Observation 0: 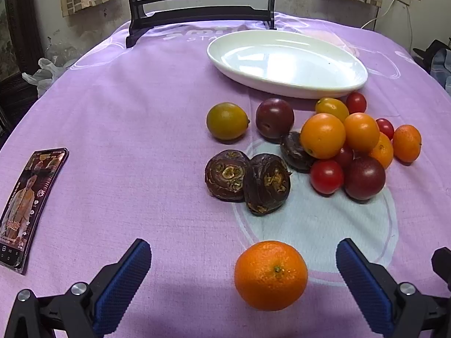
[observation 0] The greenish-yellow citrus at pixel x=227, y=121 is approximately 4.0 cm in width.
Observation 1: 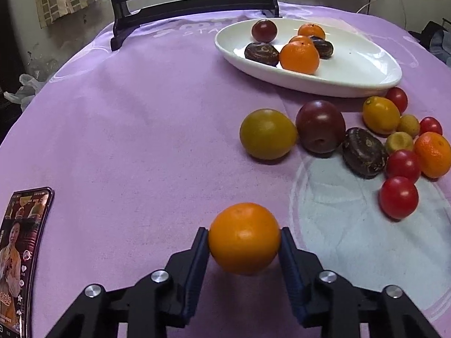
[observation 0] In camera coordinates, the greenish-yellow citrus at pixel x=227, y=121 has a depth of 21.2 cm.
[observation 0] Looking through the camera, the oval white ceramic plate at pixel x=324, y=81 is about 31.2 cm away.
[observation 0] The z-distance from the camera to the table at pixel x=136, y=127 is 24.1 cm.
